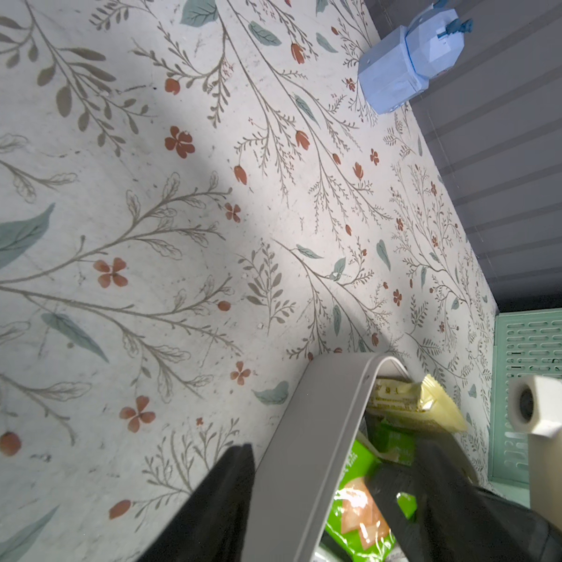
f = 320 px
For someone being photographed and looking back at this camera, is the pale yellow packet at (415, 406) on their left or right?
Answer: left
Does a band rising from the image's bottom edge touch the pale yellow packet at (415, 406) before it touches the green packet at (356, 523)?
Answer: no
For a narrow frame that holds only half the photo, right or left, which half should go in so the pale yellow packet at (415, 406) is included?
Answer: right
